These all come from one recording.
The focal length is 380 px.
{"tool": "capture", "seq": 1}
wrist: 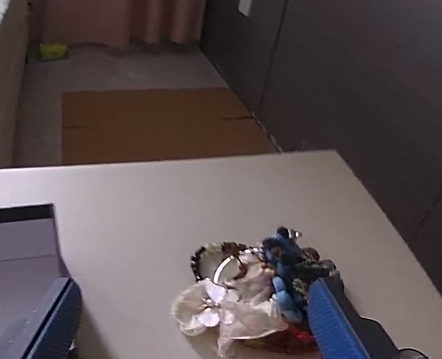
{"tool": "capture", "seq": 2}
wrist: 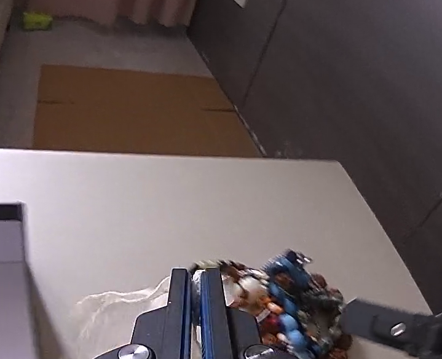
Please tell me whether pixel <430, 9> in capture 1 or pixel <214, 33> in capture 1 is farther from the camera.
Pixel <214, 33> in capture 1.
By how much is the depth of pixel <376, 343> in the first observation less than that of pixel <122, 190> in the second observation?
212 millimetres.
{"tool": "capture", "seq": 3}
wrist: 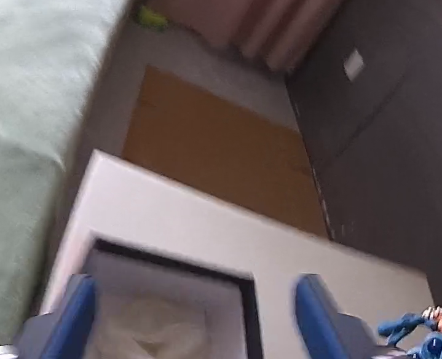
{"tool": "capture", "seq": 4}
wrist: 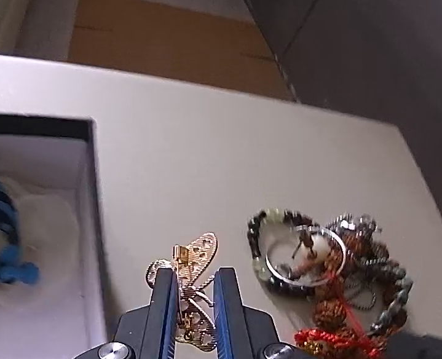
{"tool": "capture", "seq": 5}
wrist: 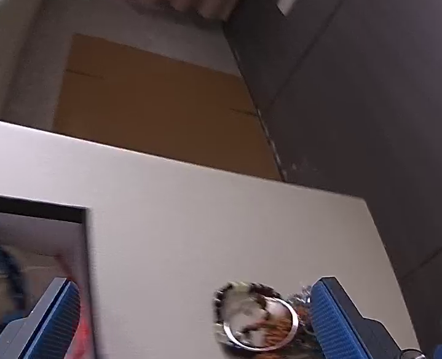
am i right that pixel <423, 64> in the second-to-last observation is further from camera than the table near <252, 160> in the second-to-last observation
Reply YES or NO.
YES.
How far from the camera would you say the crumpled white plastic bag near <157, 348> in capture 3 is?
216 millimetres.
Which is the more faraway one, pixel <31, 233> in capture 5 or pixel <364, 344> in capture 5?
Pixel <31, 233> in capture 5.
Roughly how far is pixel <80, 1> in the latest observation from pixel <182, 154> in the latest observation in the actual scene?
845 millimetres.
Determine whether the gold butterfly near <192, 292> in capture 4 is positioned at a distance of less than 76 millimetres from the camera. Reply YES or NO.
NO.
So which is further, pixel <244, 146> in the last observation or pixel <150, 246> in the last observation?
Pixel <244, 146> in the last observation.
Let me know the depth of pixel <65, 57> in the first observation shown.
1480 millimetres.
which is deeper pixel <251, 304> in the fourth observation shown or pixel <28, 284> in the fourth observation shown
Pixel <251, 304> in the fourth observation shown.
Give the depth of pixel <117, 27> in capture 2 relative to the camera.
1532 millimetres.
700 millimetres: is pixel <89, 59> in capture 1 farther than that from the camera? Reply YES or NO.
YES.
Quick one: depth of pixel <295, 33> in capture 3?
1514 millimetres.
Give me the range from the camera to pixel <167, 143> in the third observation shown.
1047 millimetres.
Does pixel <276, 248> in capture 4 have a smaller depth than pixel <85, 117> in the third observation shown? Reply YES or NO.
YES.
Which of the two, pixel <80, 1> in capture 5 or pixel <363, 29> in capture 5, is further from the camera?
Pixel <80, 1> in capture 5.
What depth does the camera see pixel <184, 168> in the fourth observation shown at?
243 millimetres.
